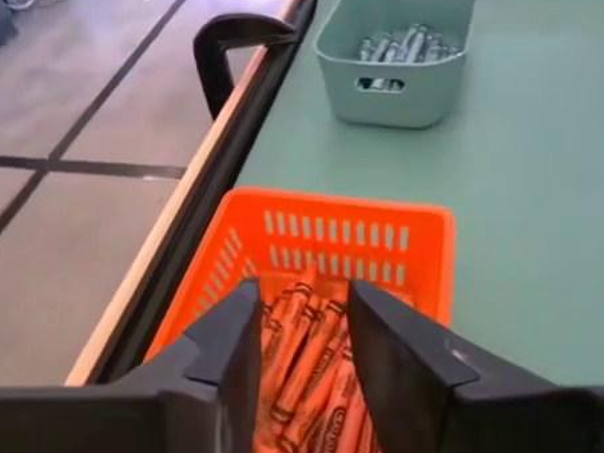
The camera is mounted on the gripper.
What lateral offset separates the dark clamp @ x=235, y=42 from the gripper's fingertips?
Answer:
left: 4.2 centimeters
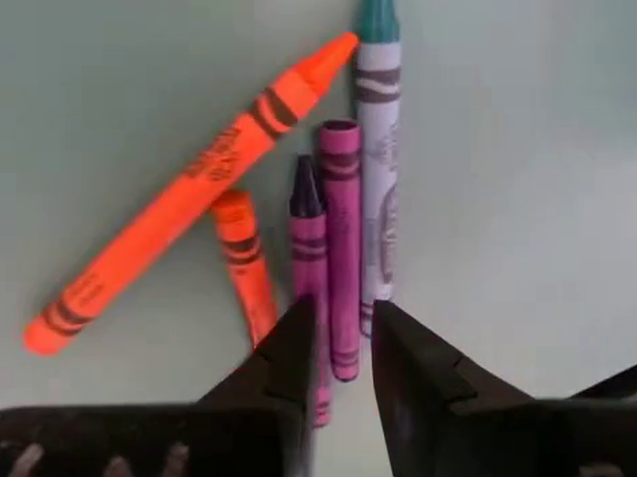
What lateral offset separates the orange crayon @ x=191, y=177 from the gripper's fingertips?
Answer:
left: 3.4 centimeters
